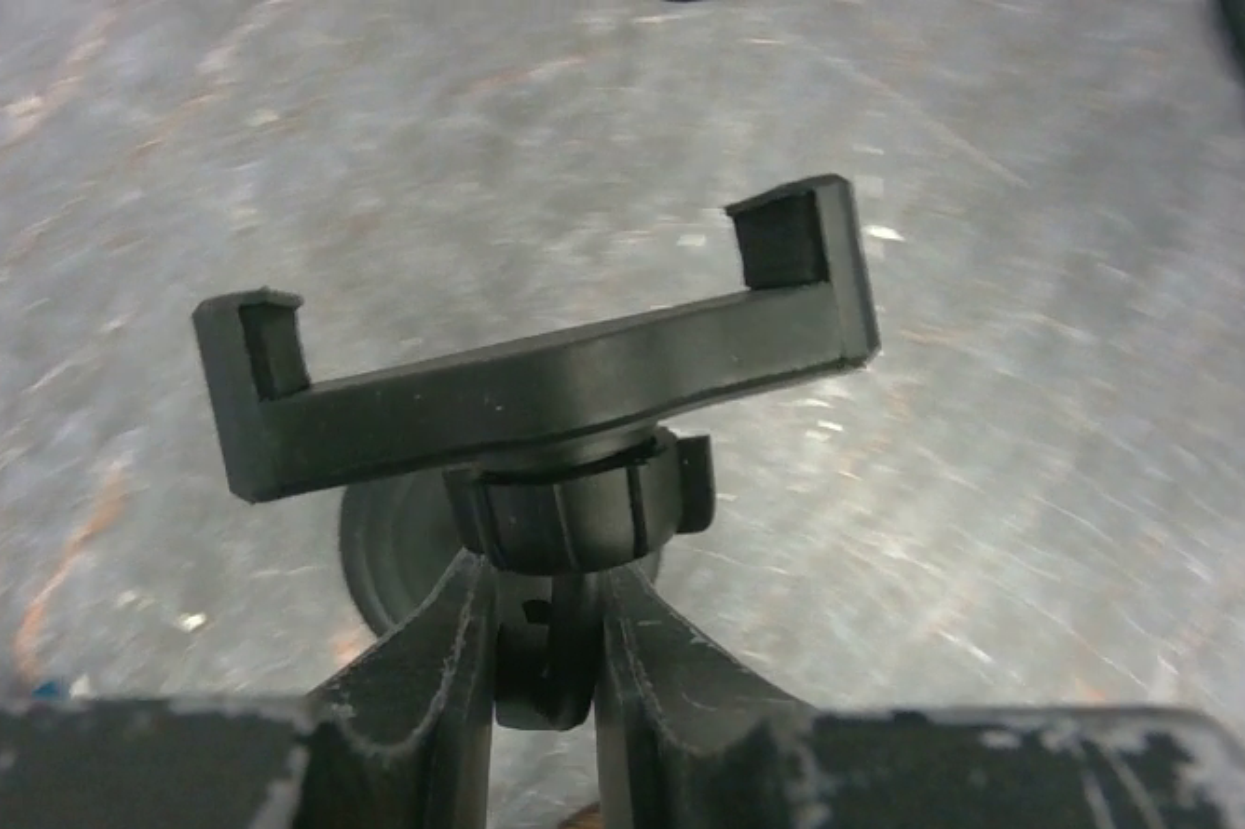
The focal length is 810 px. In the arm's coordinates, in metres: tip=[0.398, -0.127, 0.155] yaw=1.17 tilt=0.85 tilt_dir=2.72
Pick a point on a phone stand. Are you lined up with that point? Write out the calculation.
Phone stand: at (547, 382)
Spot straight below the gripper: (555, 550)
Error right in the picture ≈ -0.001 m
Error up in the picture ≈ 0.029 m
Picture right, in the arm's axes = (cos(yaw), sin(yaw)) = (cos(1.17), sin(1.17)) = (0.390, 0.921)
Picture up, in the arm's axes = (-sin(yaw), cos(yaw)) = (-0.921, 0.390)
Move = error right * picture right + error up * picture up = -0.001 * (0.390, 0.921) + 0.029 * (-0.921, 0.390) = (-0.027, 0.010) m
Target = tip + move = (0.398, -0.127) + (-0.027, 0.010) = (0.371, -0.117) m
Length of the move = sqrt((-0.027)^2 + 0.010^2) = 0.029 m
Lined up (within 0.02 m)? 0.029 >= 0.02, so no
